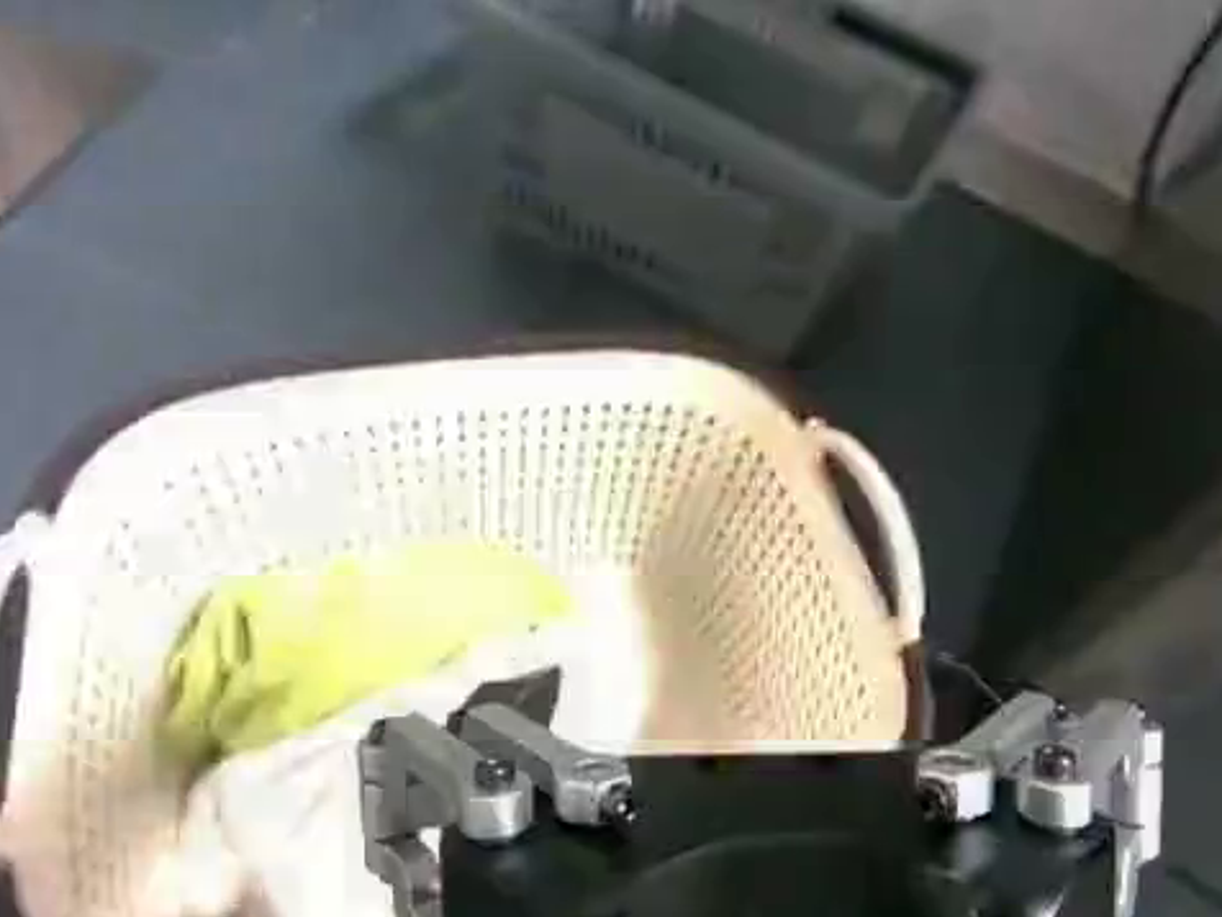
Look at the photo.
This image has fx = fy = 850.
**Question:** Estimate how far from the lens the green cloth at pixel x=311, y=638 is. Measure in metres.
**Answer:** 0.44

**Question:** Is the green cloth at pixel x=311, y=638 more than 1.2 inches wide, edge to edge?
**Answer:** Yes.

